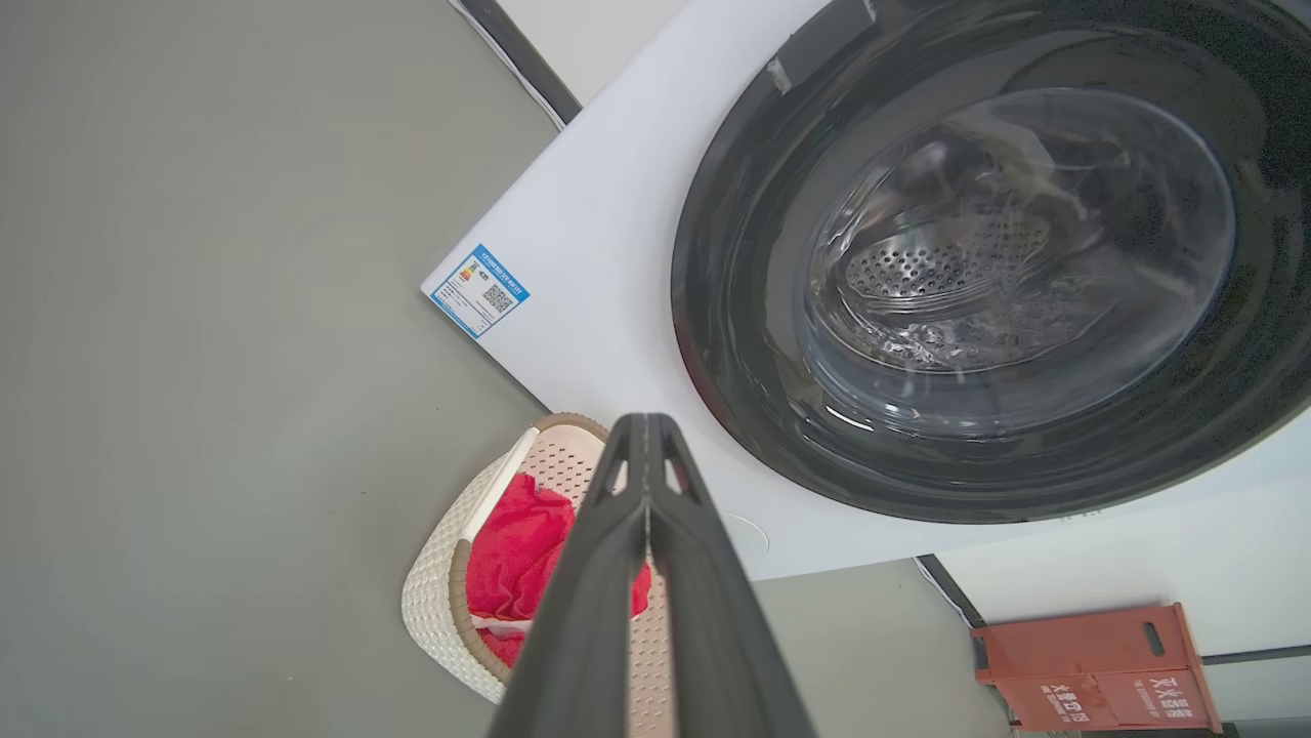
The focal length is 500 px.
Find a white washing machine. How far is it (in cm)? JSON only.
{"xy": [898, 239], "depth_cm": 42.6}
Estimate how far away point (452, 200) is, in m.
0.67
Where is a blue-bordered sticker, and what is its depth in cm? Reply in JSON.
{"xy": [479, 293], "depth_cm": 55.7}
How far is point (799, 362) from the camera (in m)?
0.50
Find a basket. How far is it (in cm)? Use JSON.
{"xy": [553, 454], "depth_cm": 54.8}
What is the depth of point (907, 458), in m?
0.54
